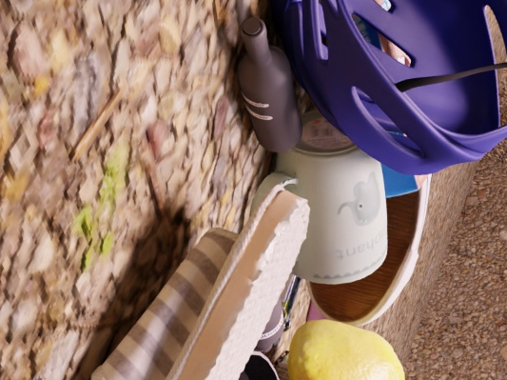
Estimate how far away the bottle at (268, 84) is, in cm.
49.1
